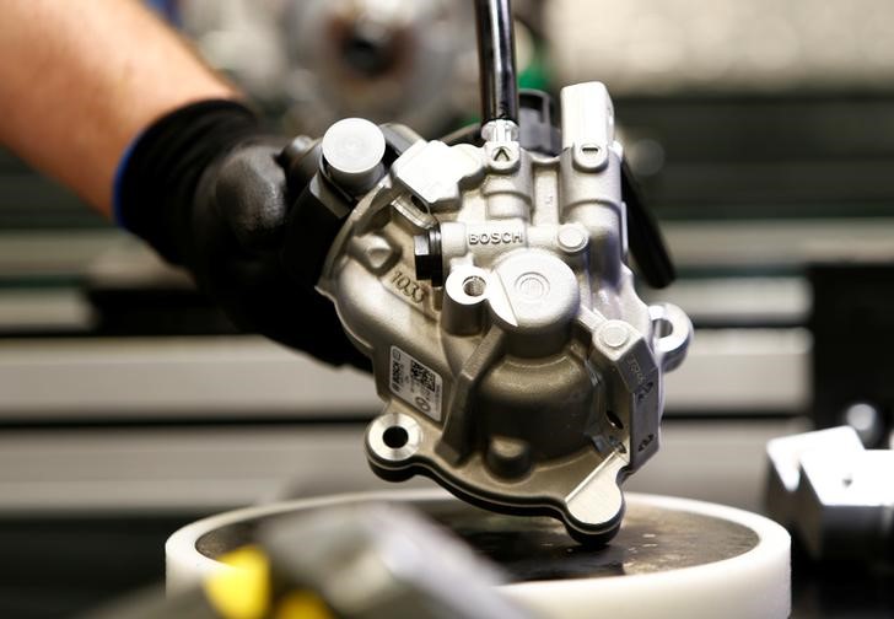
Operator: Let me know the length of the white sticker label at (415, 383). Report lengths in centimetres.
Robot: 3.1 centimeters
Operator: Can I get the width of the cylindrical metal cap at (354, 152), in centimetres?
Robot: 2.2 centimeters
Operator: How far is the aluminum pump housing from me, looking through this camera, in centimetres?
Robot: 66.0 centimeters
